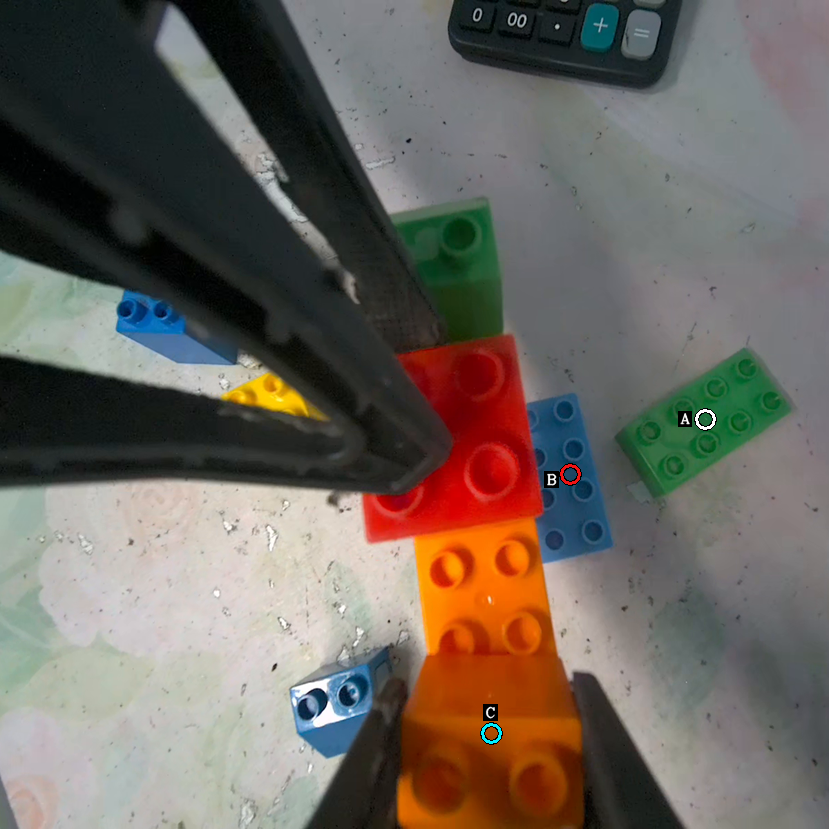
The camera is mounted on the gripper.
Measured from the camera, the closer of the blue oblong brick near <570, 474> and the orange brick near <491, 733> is the orange brick.
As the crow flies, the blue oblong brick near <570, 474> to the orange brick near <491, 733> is 132 mm.
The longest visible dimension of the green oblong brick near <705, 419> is 70 mm.
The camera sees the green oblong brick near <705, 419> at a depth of 201 mm.
